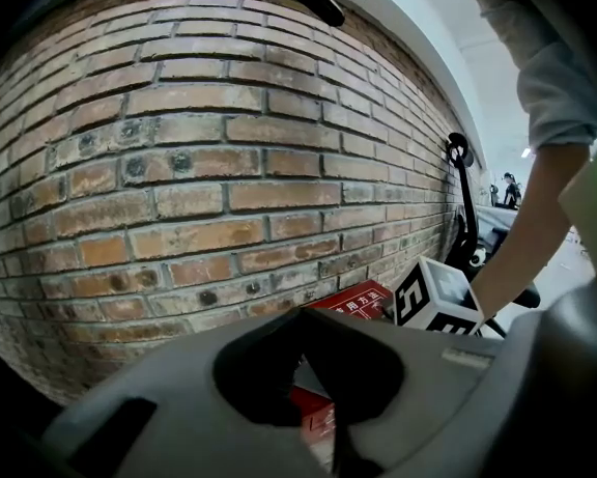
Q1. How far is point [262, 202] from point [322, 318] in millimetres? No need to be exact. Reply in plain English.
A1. Straight-line distance, point [262, 202] to point [322, 318]: 225 mm.

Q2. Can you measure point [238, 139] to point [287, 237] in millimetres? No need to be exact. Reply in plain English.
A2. The vector from point [238, 139] to point [287, 237] has a length of 199 mm.

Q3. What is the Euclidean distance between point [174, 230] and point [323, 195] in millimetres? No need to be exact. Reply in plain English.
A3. The distance from point [174, 230] to point [323, 195] is 287 mm.

